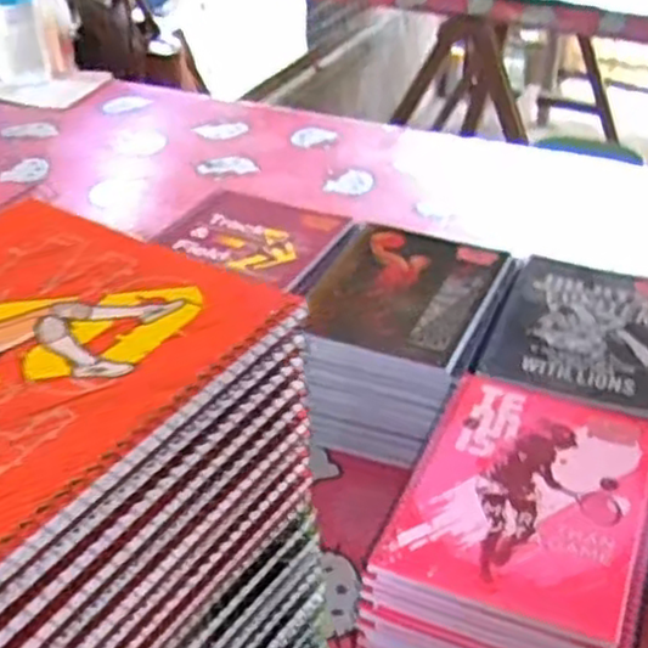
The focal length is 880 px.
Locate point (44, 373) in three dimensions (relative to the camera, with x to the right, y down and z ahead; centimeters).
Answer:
(-9.4, 1.7, 30.6)

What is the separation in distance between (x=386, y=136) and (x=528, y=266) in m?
0.624

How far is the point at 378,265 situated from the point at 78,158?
2.155ft

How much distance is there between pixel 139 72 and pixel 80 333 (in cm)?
149.8

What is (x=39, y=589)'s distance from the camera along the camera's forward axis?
25.8 centimetres

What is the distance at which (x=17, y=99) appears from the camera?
1453 millimetres

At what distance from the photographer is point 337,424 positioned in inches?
28.93

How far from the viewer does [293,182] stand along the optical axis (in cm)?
121.3

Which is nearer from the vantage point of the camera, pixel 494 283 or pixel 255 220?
pixel 494 283

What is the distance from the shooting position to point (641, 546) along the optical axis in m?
0.523

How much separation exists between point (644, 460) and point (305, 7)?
2131 millimetres

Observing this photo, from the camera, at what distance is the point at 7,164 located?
1.255m

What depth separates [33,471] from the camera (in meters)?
0.269

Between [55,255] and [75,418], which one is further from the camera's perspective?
[55,255]

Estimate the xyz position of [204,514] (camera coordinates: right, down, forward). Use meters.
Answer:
(-0.043, 0.069, 0.325)

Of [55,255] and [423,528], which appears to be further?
[423,528]

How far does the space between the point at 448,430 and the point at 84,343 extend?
348mm

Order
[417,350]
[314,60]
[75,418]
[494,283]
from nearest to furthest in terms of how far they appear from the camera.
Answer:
[75,418]
[417,350]
[494,283]
[314,60]

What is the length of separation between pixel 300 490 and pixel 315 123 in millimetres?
1048

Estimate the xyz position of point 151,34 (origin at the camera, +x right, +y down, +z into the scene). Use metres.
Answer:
(-0.336, -0.568, 1.777)

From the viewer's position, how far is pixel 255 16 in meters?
2.232

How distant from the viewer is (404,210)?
3.803 ft

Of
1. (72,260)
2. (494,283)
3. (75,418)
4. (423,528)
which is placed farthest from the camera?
(494,283)
